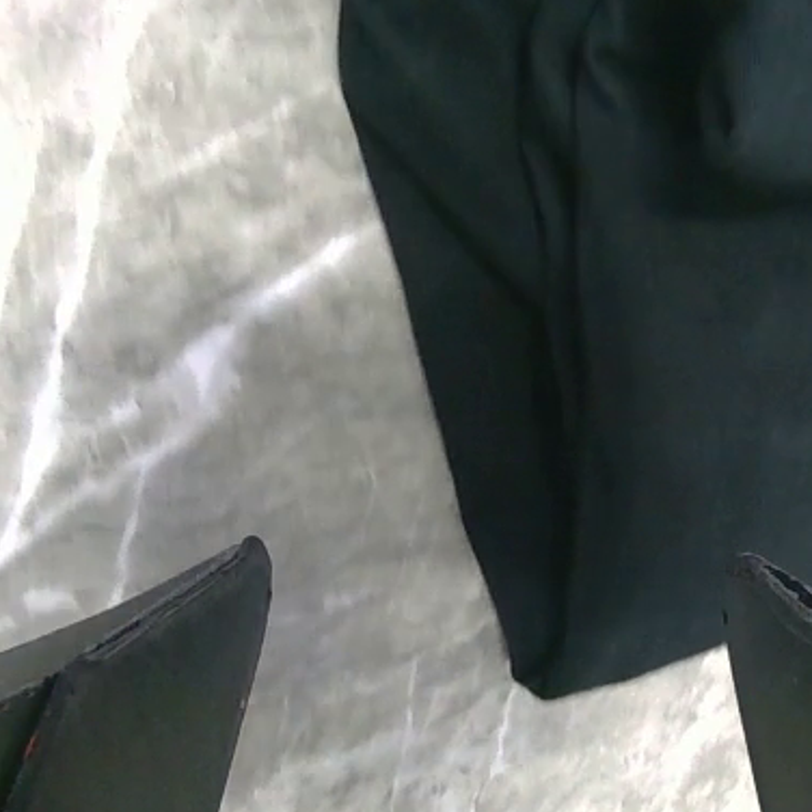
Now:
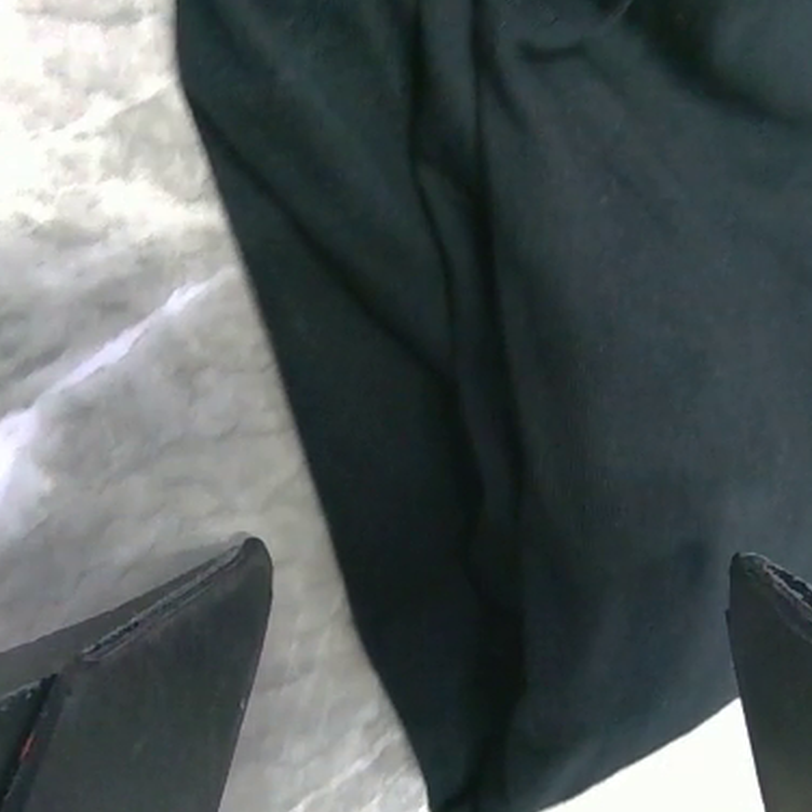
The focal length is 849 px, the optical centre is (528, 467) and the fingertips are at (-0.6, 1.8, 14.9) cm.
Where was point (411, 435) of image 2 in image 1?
[508, 362]
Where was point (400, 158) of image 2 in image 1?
[508, 133]
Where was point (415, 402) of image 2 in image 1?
[512, 336]
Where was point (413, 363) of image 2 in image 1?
[511, 304]
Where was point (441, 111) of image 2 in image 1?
[542, 104]
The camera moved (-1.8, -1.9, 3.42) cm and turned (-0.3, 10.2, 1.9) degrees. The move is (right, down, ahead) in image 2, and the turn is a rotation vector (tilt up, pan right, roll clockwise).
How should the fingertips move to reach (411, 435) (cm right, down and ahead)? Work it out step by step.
Match in image 1: (508, 362)
Lens distortion: small
Corrected for the turn = (508, 362) rotated by (0.3, -10.2, -1.9) degrees = (351, 359)
Shift in y = 359 − 435 = -76 px
Pixels from centre = 359 − 467 = -108 px
Depth = (focal length × move down − pixels from centre × move ahead) ÷ shift = (849 × (-1.9) − (-108) × 3.42) ÷ (-76) = (-1613.1 − (-369.36)) ÷ (-76) = -1243.74 ÷ (-76) = 16.4 cm
Right of the camera = (x − centre x) × depth ÷ focal length = (411 − 528) × 16.4 ÷ 849 = -2.3 cm
Down from the camera = (y − centre y) × depth ÷ focal length = (435 − 467) × 16.4 ÷ 849 = -0.6 cm
From the fingertips = (right, down, depth) − fingertips = (-2.3, -0.6, 16.4) − (-0.6, 1.8, 14.9) = (-1.7, -2.4, 1.5) cm
Between the fingers? no
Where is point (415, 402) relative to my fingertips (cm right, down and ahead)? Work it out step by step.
Match in image 1: (512, 336)
Lens distortion: small
Corrected for the turn = (512, 336) rotated by (0.3, -10.2, -1.9) degrees = (354, 332)
Shift in y = 332 − 402 = -70 px
Pixels from centre = 332 − 467 = -135 px
Depth = (focal length × move down − pixels from centre × move ahead) ÷ shift = (849 × (-1.9) − (-135) × 3.42) ÷ (-70) = (-1613.1 − (-461.7)) ÷ (-70) = -1151.4 ÷ (-70) = 16.4 cm
Right of the camera = (x − centre x) × depth ÷ focal length = (415 − 528) × 16.4 ÷ 849 = -2.2 cm
Down from the camera = (y − centre y) × depth ÷ focal length = (402 − 467) × 16.4 ÷ 849 = -1.3 cm
From the fingertips = (right, down, depth) − fingertips = (-2.2, -1.3, 16.4) − (-0.6, 1.8, 14.9) = (-1.6, -3.1, 1.5) cm
Between the fingers? no
